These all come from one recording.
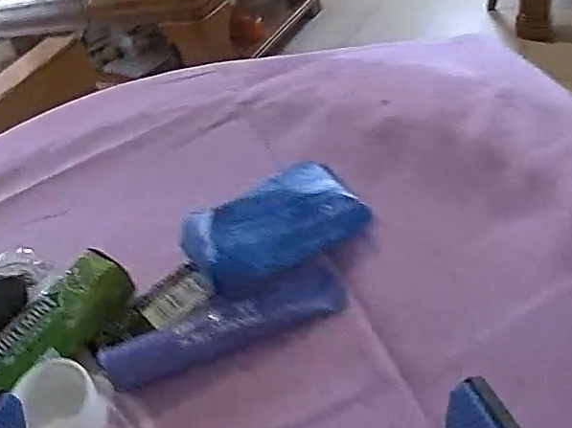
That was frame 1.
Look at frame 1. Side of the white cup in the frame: left.
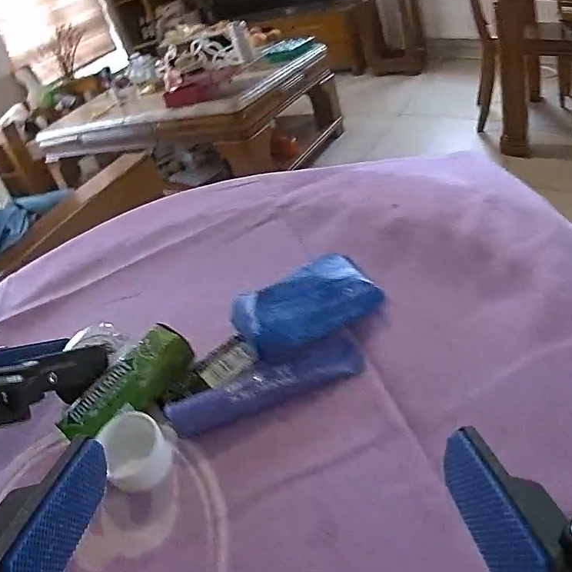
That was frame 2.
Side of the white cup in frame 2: left.
